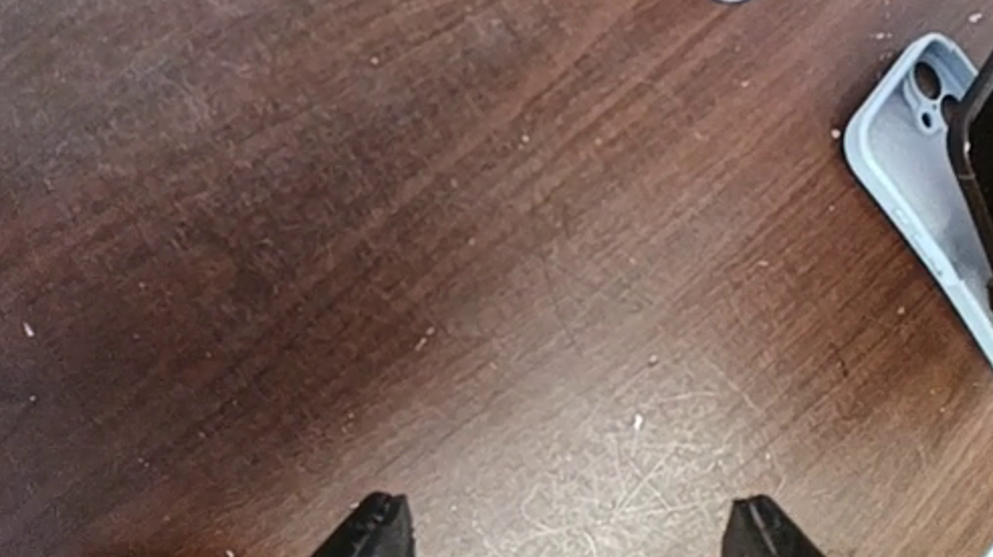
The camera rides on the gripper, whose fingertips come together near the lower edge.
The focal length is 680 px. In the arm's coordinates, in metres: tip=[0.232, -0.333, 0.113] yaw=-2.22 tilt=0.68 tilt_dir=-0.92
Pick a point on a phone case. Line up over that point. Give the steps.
Phone case: pixel (897, 150)
Spot straight below the gripper: (498, 434)
Offset right in the image: about 0.145 m
Offset up in the image: about 0.094 m
Image right, in the arm's axes = (cos(yaw), sin(yaw)) = (cos(-2.22), sin(-2.22)) = (-0.605, -0.797)
Image up, in the arm's axes = (-sin(yaw), cos(yaw)) = (0.797, -0.605)
Move = offset right * image right + offset up * image up = 0.145 * (-0.605, -0.797) + 0.094 * (0.797, -0.605) = (-0.013, -0.172) m
New position = tip + move = (0.232, -0.333) + (-0.013, -0.172) = (0.219, -0.505) m
Length of the move = sqrt((-0.013)^2 + (-0.172)^2) = 0.172 m
Already lined up (within 0.02 m)? 0.172 >= 0.02, so no
